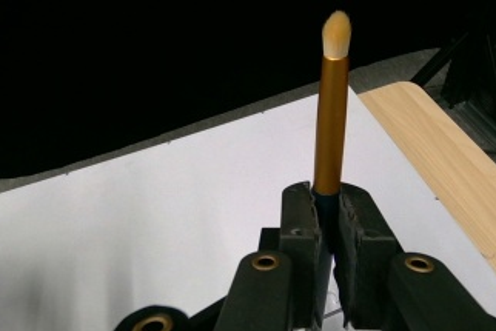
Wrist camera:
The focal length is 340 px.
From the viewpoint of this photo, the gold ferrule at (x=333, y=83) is 8.1 cm away.
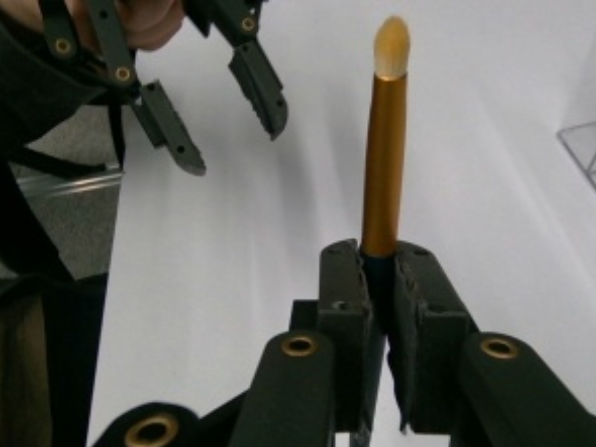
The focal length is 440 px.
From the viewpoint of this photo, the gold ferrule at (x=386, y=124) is 8.2 cm away.
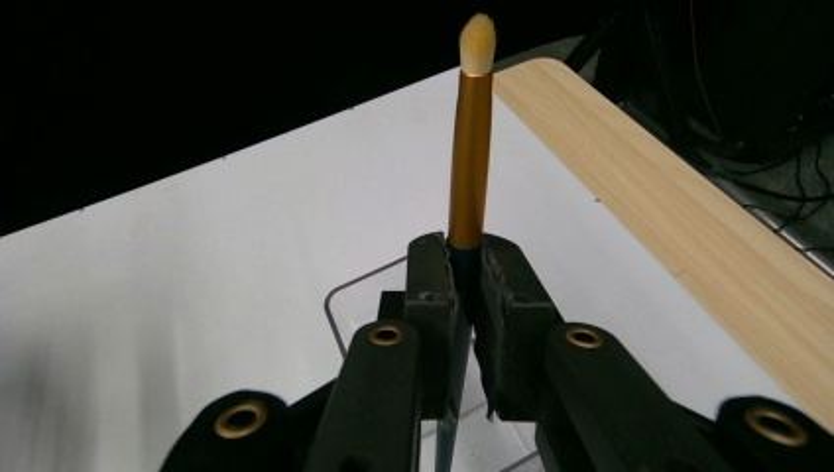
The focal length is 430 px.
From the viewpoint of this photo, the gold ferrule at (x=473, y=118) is 8.2 cm away.
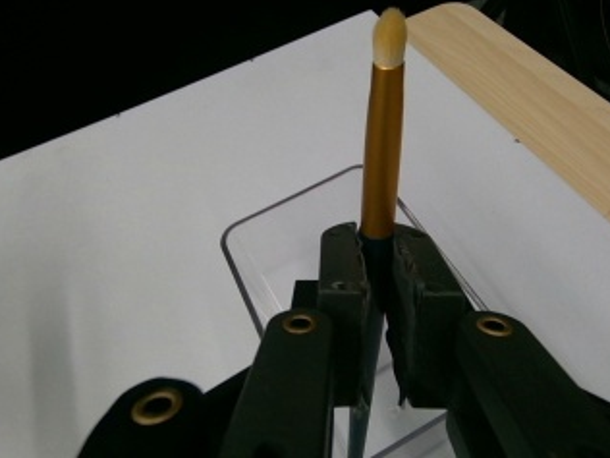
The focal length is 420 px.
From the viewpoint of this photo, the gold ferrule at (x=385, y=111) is 8.2 cm away.
